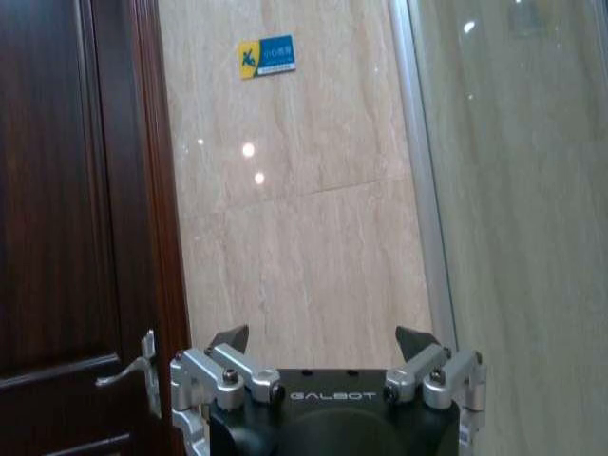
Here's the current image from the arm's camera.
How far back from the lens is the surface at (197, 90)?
64.8 centimeters
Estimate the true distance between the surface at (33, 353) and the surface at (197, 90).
56.5 centimeters
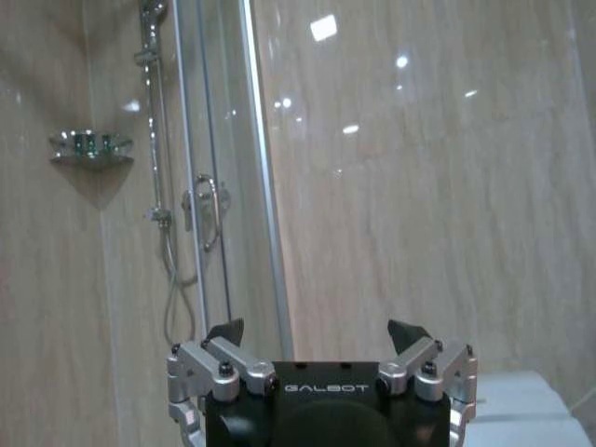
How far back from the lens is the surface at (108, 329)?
136.6 centimeters
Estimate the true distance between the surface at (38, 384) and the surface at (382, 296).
125.4 centimeters
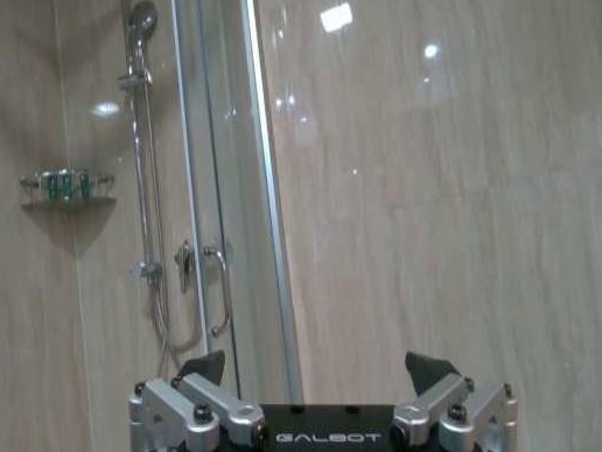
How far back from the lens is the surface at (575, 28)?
107.7 centimeters
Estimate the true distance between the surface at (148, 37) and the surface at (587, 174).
146.9 centimeters
